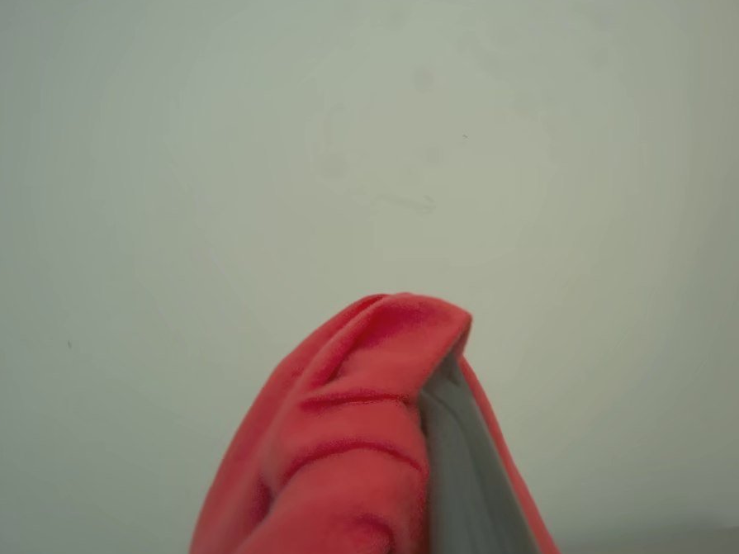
Could you estimate how far the point at <47, 215> is from the camera, in centimetres? Round it. Write numbers in words.
Forty-six centimetres

Work out how far the point at <378, 136> is from the camera's viewpoint. (Unit: centimetres) Round it. Write numbers in words.
Forty-five centimetres

what is distance between the point at <532, 61> and the point at <600, 114>
(Unit: centimetres) Round it. Write numbers in words.
Ten centimetres

Quick sanity check: the point at <532, 61> more than 80 centimetres out from the camera?
No

Could you work out the distance between the point at <37, 10> and the point at <47, 215>, in centimetres? Round it. Write numbers in words.
Twenty centimetres

What is the distance between the camera and the point at <37, 10>, in centimetres? Round it. Write numbers in words.
Forty-four centimetres

